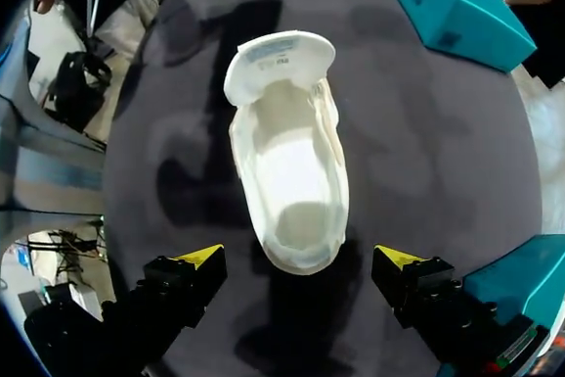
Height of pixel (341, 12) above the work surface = 0 cm
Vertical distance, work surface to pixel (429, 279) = 18 cm
